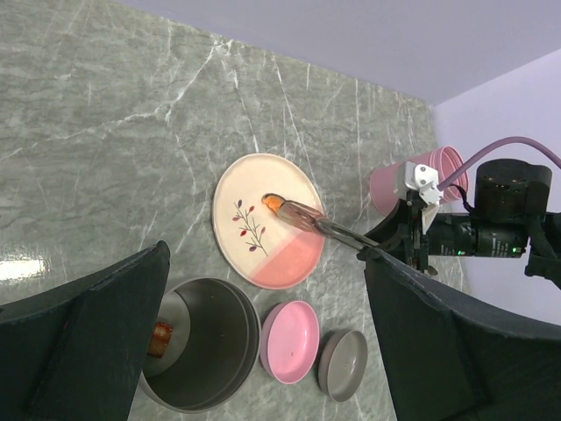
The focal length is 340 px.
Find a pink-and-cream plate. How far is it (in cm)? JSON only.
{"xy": [272, 253], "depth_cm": 51.4}
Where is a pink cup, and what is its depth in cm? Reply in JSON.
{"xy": [444, 160], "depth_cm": 65.4}
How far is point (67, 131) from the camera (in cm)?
38.2
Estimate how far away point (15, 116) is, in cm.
35.4
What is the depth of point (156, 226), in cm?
42.3
